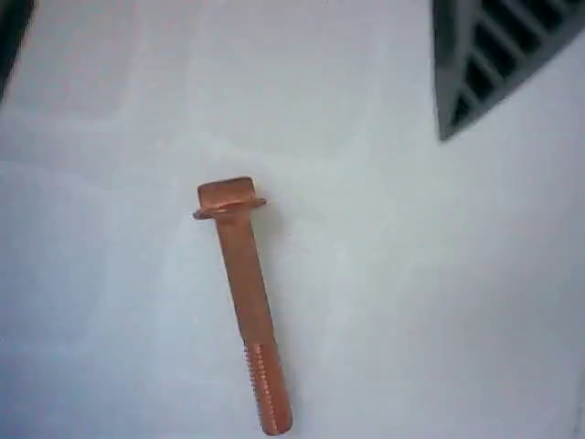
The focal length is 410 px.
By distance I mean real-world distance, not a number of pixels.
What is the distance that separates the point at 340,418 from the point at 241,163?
16.4 cm

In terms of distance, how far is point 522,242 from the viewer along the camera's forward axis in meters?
0.253

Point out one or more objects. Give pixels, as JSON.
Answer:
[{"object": "copper bolt", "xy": [245, 303]}]

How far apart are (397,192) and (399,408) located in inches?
5.07

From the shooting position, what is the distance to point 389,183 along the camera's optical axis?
0.259 meters

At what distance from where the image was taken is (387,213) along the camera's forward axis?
0.257 meters

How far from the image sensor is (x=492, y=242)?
0.254m

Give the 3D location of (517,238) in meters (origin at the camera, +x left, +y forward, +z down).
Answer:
(-0.138, 0.254, 0.012)

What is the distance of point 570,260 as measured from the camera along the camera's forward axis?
25.2cm

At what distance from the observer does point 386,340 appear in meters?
0.249

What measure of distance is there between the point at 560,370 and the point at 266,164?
0.216 meters

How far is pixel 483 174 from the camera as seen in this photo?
0.258 metres

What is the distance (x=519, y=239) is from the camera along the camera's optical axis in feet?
0.832

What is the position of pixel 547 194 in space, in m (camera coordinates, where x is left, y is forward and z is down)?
(-0.158, 0.257, -0.015)

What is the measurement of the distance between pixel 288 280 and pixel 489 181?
139 mm
